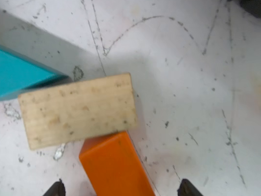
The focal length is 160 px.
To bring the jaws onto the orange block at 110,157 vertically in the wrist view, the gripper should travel 2.0 cm up.
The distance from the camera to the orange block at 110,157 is 9.1 cm.
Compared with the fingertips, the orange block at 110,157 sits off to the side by 0.6 cm to the left.
